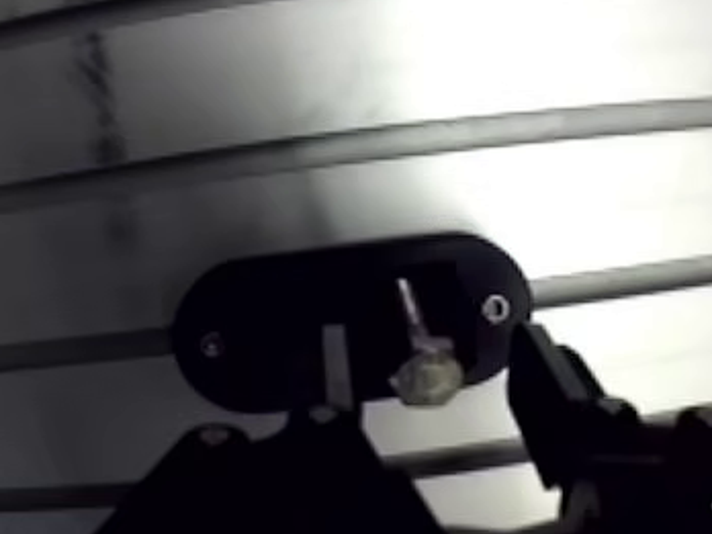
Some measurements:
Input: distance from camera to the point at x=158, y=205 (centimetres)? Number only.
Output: 22.4
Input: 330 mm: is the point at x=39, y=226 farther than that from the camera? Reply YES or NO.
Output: NO
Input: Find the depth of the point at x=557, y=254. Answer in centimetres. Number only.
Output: 23.2
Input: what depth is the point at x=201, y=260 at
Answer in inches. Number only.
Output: 9.0
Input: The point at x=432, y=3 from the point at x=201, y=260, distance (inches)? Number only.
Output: 4.0
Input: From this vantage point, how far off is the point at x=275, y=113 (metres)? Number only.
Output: 0.221
